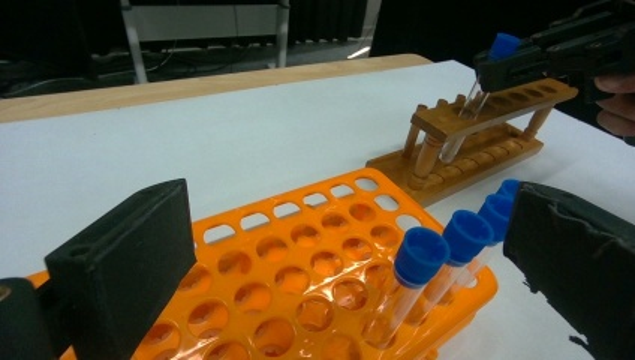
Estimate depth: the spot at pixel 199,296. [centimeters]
16
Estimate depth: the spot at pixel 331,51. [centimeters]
250
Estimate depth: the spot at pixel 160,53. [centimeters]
202
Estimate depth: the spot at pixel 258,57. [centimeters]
219
